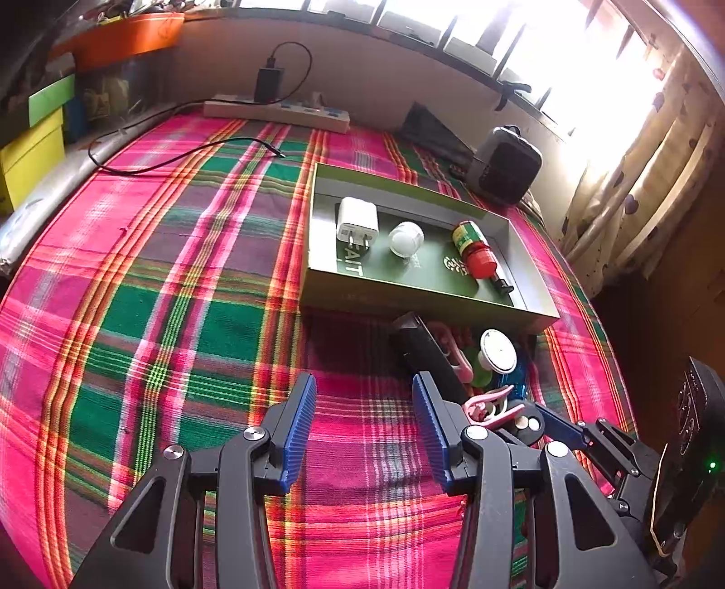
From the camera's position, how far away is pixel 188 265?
16.9 cm

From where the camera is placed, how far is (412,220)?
0.936 ft

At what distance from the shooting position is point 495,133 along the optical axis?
348 millimetres

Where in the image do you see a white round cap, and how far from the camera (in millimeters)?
[406,238], 225 millimeters

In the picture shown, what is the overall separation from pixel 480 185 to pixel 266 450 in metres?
0.475

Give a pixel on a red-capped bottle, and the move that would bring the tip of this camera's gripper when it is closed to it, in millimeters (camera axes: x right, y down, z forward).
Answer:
[473, 247], offset (107, -92, 118)

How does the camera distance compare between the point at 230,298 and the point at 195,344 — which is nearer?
the point at 195,344

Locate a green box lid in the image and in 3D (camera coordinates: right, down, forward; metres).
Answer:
(421, 296), at (0.038, -0.007, 0.176)

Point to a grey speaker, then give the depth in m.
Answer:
(505,165), 0.373 m

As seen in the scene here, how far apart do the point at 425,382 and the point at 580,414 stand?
0.779 ft

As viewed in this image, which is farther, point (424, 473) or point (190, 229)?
point (190, 229)

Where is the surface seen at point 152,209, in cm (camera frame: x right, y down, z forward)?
(-18.7, -8.7, 18.6)

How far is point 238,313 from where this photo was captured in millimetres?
162

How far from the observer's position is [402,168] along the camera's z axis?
14.29 inches

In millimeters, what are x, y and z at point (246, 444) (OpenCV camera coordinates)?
(-34, 41, 70)

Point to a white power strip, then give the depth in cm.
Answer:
(276,113), 36.0 cm

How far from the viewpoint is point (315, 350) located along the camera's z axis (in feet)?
0.544

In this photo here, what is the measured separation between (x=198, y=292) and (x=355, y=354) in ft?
0.363

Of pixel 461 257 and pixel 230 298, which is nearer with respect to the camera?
pixel 230 298

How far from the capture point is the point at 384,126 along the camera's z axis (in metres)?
0.494

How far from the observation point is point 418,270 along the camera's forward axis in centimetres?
23.8

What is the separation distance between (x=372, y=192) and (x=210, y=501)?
283 millimetres

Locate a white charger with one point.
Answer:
[357, 219]
